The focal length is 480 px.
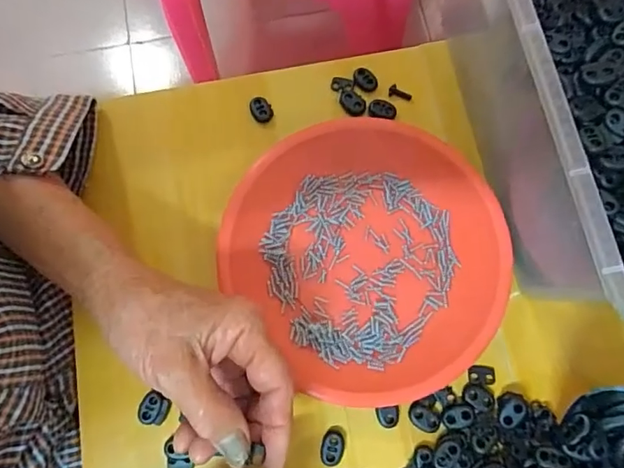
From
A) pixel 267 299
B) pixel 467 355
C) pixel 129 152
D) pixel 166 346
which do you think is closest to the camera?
pixel 166 346

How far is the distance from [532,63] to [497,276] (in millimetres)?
146

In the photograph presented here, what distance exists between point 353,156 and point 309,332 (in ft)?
0.43

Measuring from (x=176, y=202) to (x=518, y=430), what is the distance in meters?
0.29

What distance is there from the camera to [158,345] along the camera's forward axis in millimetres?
243

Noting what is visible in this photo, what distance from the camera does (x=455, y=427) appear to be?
31.2 centimetres

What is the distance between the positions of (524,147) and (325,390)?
206mm

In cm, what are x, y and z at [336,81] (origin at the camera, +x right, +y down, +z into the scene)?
(1.9, -12.1, 37.9)

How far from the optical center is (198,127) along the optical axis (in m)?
0.37

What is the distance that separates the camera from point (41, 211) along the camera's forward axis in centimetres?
28.9

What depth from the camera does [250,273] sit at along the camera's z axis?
1.105 feet

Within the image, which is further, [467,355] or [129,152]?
[129,152]

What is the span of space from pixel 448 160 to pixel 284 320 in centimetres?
16.5

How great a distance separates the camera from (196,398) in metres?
0.24

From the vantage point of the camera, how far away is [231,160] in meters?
0.37

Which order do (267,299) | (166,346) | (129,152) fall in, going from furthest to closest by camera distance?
(129,152) → (267,299) → (166,346)

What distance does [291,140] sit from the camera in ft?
1.12

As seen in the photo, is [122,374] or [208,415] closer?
[208,415]

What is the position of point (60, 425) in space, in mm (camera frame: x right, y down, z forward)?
(-179, 136, 339)

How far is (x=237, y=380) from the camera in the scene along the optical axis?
289 millimetres

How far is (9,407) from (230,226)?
0.559 feet

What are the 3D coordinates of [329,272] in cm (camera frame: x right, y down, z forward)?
(1.3, 2.8, 34.5)

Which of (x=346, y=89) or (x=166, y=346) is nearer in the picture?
(x=166, y=346)
